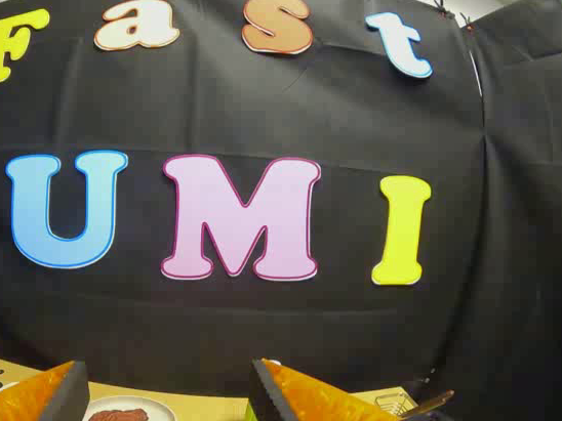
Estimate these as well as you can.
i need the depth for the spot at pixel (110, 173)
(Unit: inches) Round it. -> approximately 28 in
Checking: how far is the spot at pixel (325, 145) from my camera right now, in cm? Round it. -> approximately 80 cm
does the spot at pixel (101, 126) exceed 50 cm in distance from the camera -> yes
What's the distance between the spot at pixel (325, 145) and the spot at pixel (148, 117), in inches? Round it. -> approximately 17 in
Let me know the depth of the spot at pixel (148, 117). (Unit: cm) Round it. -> approximately 73 cm
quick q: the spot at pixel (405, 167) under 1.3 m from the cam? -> yes
